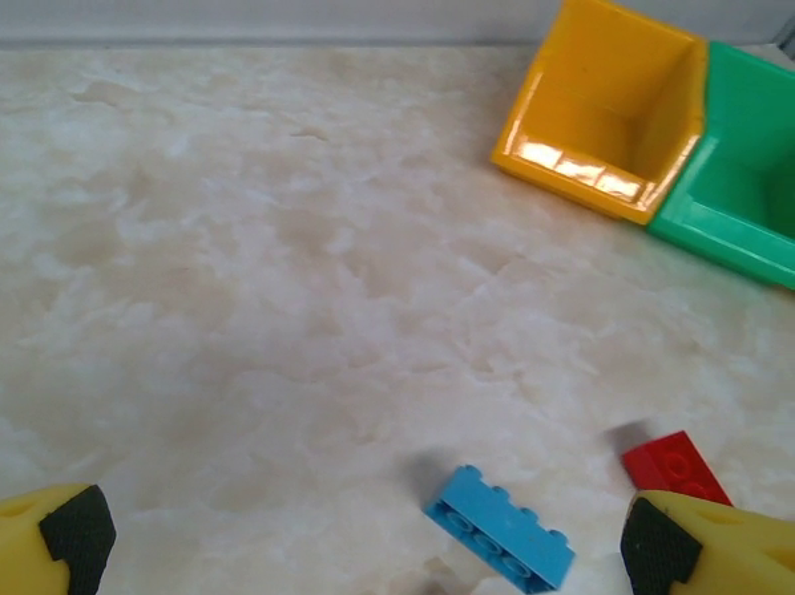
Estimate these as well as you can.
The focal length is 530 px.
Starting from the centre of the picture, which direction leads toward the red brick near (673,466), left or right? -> right
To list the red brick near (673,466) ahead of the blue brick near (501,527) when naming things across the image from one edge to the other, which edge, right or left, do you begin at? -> right
